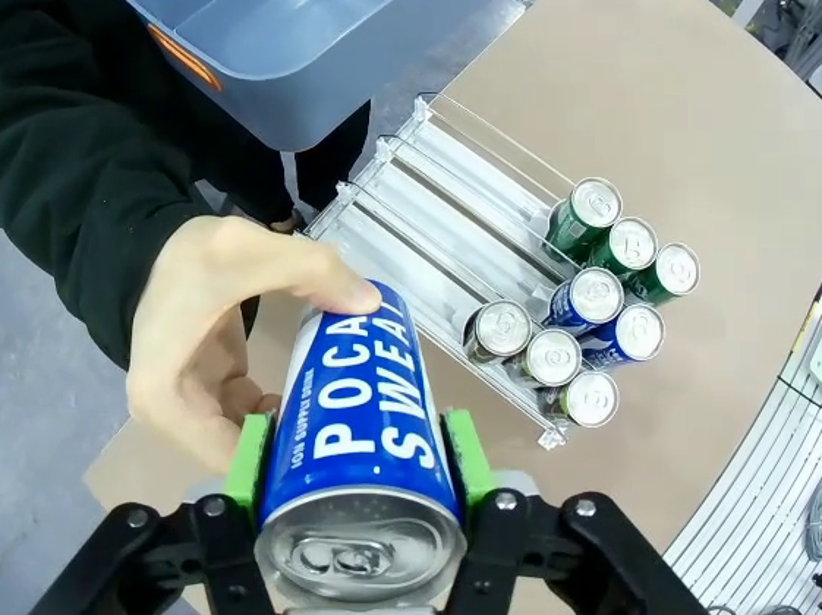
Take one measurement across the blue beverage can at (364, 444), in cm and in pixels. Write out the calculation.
True size ≈ 4.0 cm
Edges: (273, 449), (441, 440)
Size in the image = √((441 − 273)² + (449 − 440)²) = 168 px
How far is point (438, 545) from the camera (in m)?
0.100
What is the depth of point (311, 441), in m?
0.114
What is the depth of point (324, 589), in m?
0.102
